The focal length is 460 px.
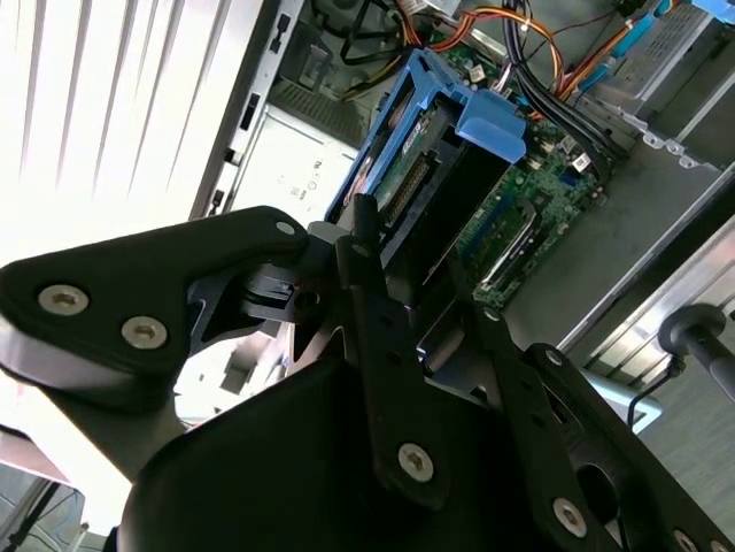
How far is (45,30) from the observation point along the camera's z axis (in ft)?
1.45

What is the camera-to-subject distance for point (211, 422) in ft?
0.22

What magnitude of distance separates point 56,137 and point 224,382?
36.3 centimetres

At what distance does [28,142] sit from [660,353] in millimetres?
831

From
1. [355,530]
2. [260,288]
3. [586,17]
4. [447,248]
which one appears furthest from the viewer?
[586,17]

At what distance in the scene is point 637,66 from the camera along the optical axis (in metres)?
0.34

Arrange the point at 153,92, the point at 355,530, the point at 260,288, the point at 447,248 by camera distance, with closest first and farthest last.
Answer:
the point at 355,530, the point at 260,288, the point at 447,248, the point at 153,92

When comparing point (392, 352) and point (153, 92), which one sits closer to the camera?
point (392, 352)

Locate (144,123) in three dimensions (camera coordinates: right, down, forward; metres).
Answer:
(-0.240, -0.162, 0.487)

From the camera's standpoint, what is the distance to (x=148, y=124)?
0.49 meters

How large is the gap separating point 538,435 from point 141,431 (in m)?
0.07

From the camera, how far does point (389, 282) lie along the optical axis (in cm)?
14.0

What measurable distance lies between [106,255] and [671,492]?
11.4 cm

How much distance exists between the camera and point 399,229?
5.29 inches

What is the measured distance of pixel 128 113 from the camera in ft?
1.58

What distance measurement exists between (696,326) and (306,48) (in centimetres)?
58.1

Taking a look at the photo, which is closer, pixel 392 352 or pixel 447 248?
pixel 392 352

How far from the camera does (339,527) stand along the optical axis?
0.197 ft

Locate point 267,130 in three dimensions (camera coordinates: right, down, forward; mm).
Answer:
(-72, -103, 326)

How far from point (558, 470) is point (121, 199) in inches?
22.56

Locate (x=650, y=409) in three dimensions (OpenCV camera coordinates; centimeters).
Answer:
(40.0, 19.2, 63.3)

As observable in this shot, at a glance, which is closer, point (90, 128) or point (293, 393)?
point (293, 393)

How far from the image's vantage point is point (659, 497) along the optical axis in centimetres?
8.5
